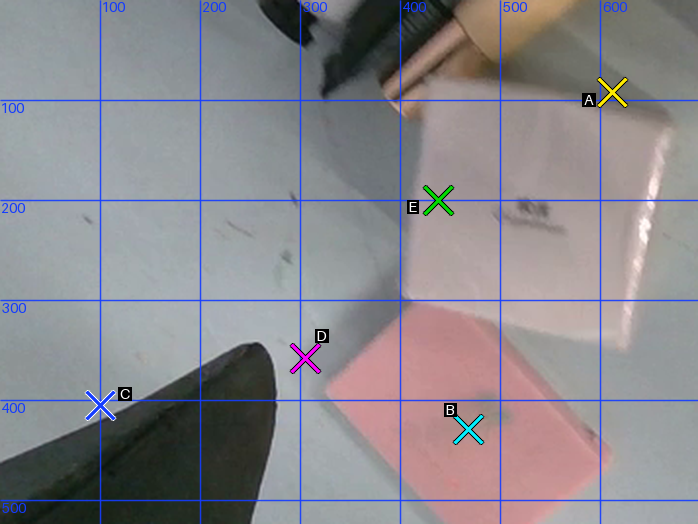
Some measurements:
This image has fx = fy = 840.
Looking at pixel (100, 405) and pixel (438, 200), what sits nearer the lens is pixel (438, 200).
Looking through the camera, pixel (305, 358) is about 27.6 cm away.
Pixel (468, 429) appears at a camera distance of 24.8 cm.
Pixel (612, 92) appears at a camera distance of 22.4 cm.
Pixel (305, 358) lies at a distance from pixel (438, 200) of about 9.4 cm.
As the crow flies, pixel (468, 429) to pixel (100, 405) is 13.2 cm.
